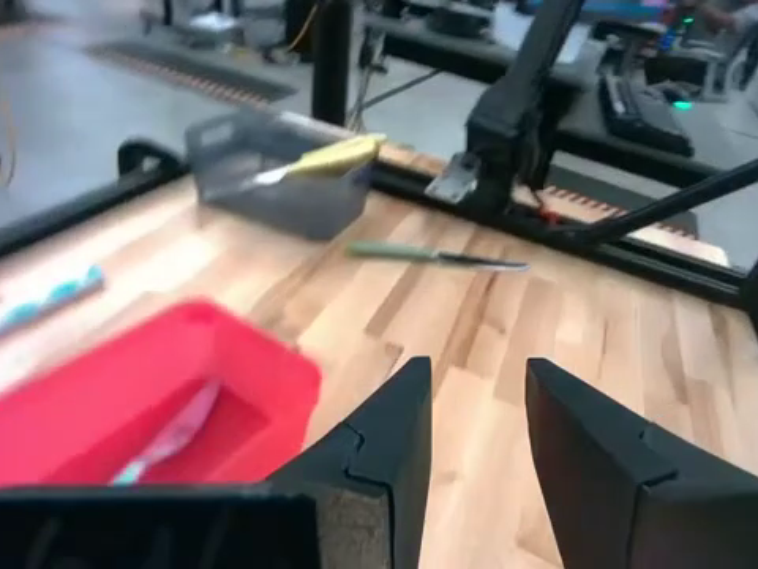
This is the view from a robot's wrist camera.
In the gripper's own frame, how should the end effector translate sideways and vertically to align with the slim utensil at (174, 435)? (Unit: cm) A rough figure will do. Left by 17cm, then down by 14cm.
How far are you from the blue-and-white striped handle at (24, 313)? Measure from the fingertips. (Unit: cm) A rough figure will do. 44cm.
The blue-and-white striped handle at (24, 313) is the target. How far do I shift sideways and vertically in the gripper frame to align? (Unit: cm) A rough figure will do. Left by 34cm, then down by 10cm.
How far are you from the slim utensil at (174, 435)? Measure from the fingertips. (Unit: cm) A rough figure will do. 28cm.
